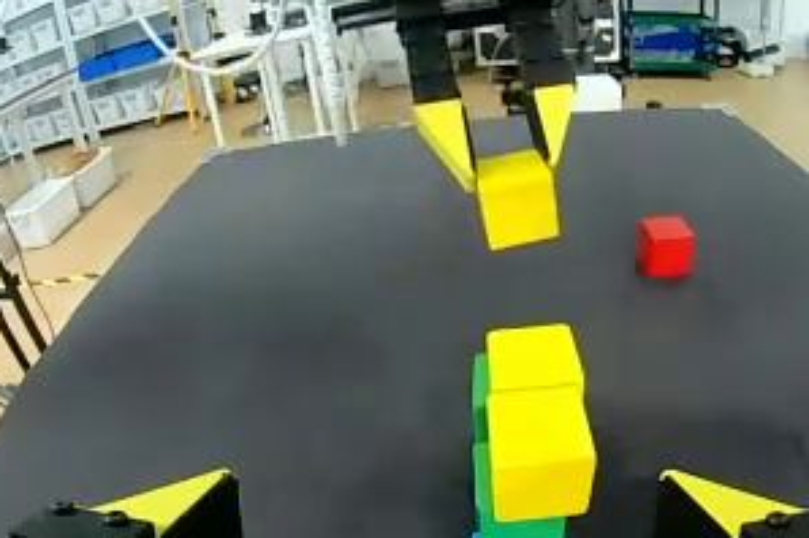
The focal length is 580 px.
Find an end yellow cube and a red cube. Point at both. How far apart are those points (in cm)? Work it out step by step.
End yellow cube: at (525, 354), depth: about 19.3 cm
Red cube: at (663, 237), depth: about 36.7 cm
Gap in the image plane: about 12.3 cm
Depth gap = 36.7 - 19.3 = 17.4 cm
Total distance = sqrt(gap in the image plane^2 + depth gap^2) = sqrt(12.3^2 + 17.4^2) = 21.3 cm
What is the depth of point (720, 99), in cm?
323.1
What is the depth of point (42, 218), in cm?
232.5
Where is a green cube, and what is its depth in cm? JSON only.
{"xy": [500, 536], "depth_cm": 18.6}
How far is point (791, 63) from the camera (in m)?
4.005
